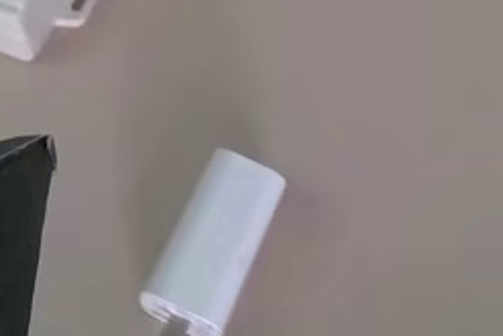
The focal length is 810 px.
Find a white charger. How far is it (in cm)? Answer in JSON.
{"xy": [190, 294], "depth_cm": 20.6}
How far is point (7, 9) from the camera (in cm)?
23.1
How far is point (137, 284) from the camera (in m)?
0.243
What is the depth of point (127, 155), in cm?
25.9
